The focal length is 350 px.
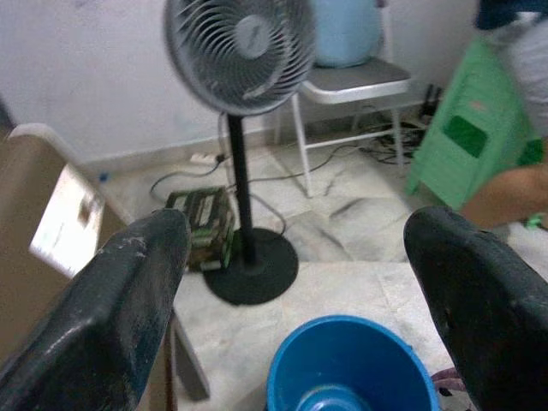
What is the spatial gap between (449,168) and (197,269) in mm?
820

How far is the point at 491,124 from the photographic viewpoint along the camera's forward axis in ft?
3.04

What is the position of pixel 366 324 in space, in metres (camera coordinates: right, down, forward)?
(0.169, 0.219, 0.651)

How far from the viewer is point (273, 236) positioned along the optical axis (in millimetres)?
1094

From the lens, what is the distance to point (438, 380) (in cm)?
73.5

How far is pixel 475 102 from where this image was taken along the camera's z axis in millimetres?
960

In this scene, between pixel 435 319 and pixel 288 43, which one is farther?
pixel 288 43

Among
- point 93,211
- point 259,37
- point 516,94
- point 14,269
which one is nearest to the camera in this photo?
point 14,269

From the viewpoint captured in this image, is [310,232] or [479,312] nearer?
[479,312]

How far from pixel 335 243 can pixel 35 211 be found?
928 millimetres

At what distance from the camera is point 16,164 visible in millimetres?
260

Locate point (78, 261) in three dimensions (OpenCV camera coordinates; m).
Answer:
(-0.150, 0.041, 0.265)

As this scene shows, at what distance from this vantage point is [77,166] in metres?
0.32

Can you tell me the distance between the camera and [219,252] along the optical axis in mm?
963

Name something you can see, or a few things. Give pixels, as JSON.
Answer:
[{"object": "bucket", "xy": [348, 367]}]

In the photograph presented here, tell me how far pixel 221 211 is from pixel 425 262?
0.94 m

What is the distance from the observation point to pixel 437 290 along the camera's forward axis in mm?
84

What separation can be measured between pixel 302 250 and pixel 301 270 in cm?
7.5
